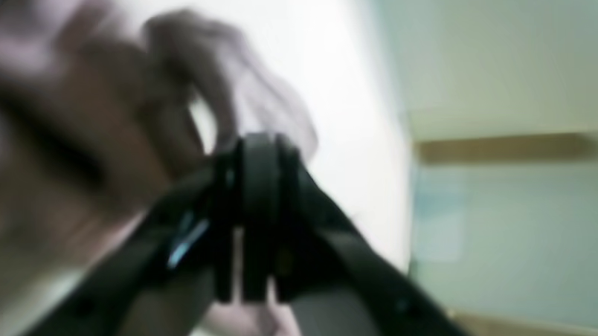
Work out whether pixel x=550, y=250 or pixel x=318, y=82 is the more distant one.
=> Pixel x=550, y=250
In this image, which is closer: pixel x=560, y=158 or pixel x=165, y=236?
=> Pixel x=165, y=236
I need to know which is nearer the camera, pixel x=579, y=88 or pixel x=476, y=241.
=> Pixel x=579, y=88
